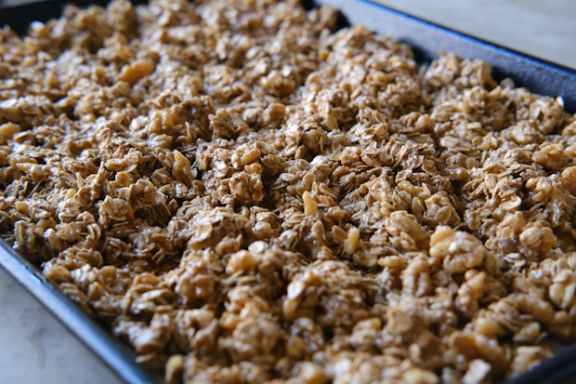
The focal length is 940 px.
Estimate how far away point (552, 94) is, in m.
0.477
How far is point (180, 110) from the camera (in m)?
0.452
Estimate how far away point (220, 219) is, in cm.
37.6
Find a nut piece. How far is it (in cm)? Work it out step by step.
Position in the image: (456, 249)
Opposite edges: (430, 237), (482, 261)
Apparent size = √((482 − 430)² + (261 − 237)²) = 57 px
Physical size ≈ 2.2 cm
Distance from the camera = focal length × physical size / apparent size = 940 × 2.2 / 57 = 36.3 cm
